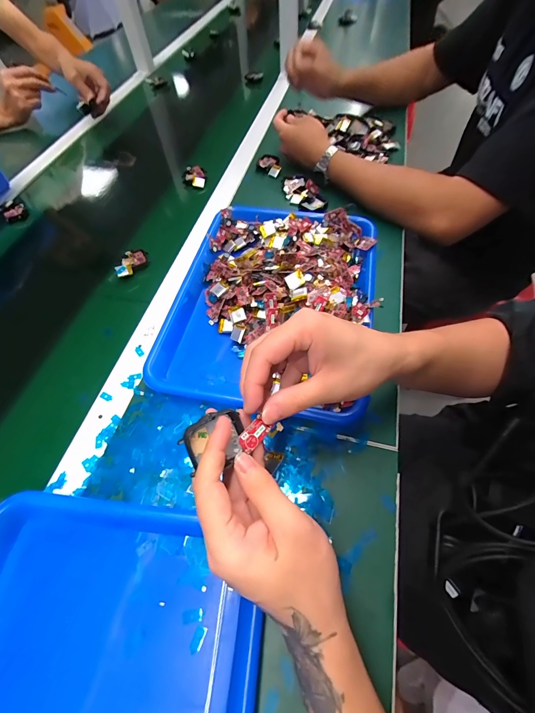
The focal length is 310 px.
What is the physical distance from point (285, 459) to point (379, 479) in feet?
0.309

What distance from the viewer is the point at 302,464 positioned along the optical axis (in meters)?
0.316

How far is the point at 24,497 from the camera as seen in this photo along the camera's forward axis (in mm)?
280

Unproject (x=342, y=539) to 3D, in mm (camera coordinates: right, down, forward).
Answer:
(68, 165, 280)

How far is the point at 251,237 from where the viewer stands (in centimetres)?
47.0

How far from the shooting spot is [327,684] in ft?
0.566

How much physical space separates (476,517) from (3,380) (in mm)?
1220

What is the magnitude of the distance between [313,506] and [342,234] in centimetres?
37.3

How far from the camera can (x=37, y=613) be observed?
27.3cm

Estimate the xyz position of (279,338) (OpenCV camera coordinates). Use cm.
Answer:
(0.9, -1.3, 22.2)

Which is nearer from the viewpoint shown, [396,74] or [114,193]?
[396,74]

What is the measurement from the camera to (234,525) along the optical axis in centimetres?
18.2

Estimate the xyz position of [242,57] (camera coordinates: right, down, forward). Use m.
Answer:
(-0.124, -1.470, 1.528)

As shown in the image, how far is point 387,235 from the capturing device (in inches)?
20.12

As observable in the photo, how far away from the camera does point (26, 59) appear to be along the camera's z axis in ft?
2.750

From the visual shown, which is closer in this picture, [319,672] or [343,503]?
[319,672]

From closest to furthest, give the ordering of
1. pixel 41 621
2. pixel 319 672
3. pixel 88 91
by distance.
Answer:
pixel 319 672 → pixel 41 621 → pixel 88 91

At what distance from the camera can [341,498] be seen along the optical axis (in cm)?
29.9

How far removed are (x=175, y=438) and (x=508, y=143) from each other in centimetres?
53.8

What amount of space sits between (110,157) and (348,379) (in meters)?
0.929

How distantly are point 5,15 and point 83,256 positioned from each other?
1.864 feet

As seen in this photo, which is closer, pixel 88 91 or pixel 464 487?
pixel 464 487

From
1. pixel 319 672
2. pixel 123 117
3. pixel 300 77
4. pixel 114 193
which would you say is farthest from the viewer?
pixel 114 193
